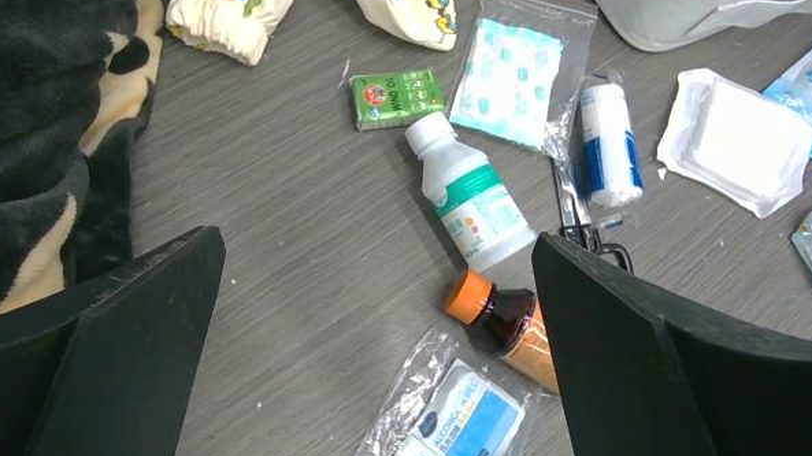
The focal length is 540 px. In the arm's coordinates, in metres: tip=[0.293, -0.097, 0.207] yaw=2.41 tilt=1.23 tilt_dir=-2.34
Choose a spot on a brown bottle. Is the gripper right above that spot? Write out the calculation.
Brown bottle: at (507, 314)
Where the gripper would land: (345, 311)
Gap right in the picture ≈ 0.090 m
Gap up in the picture ≈ -0.003 m
Picture right, in the arm's axes = (cos(yaw), sin(yaw)) = (cos(2.41), sin(2.41)) = (-0.744, 0.668)
Picture up, in the arm's axes = (-sin(yaw), cos(yaw)) = (-0.668, -0.744)
Move = gap right × picture right + gap up × picture up = 0.090 × (-0.744, 0.668) + (-0.003) × (-0.668, -0.744) = (-0.065, 0.062) m
New position = tip + move = (0.293, -0.097) + (-0.065, 0.062) = (0.228, -0.035) m
Distance to move = √((-0.065)² + 0.062²) = 0.090 m
Lined up (within 0.02 m)? 0.090 ≥ 0.02, so no
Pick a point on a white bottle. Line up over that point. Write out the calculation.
White bottle: at (485, 223)
Where the gripper would land: (345, 311)
Gap right in the picture ≈ 0.078 m
Gap up in the picture ≈ 0.047 m
Picture right, in the arm's axes = (cos(yaw), sin(yaw)) = (cos(2.41), sin(2.41)) = (-0.744, 0.668)
Picture up, in the arm's axes = (-sin(yaw), cos(yaw)) = (-0.668, -0.744)
Move = gap right × picture right + gap up × picture up = 0.078 × (-0.744, 0.668) + 0.047 × (-0.668, -0.744) = (-0.089, 0.017) m
New position = tip + move = (0.293, -0.097) + (-0.089, 0.017) = (0.204, -0.080) m
Distance to move = √((-0.089)² + 0.017²) = 0.091 m
Lined up already (within 0.02 m)? 0.091 ≥ 0.02, so no
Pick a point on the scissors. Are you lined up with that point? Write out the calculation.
Scissors: at (577, 230)
Where the gripper would land: (345, 311)
Gap right in the picture ≈ 0.154 m
Gap up in the picture ≈ 0.056 m
Picture right, in the arm's axes = (cos(yaw), sin(yaw)) = (cos(2.41), sin(2.41)) = (-0.744, 0.668)
Picture up, in the arm's axes = (-sin(yaw), cos(yaw)) = (-0.668, -0.744)
Move = gap right × picture right + gap up × picture up = 0.154 × (-0.744, 0.668) + 0.056 × (-0.668, -0.744) = (-0.152, 0.061) m
New position = tip + move = (0.293, -0.097) + (-0.152, 0.061) = (0.141, -0.036) m
Distance to move = √((-0.152)² + 0.061²) = 0.164 m
Lined up (within 0.02 m)? 0.164 ≥ 0.02, so no
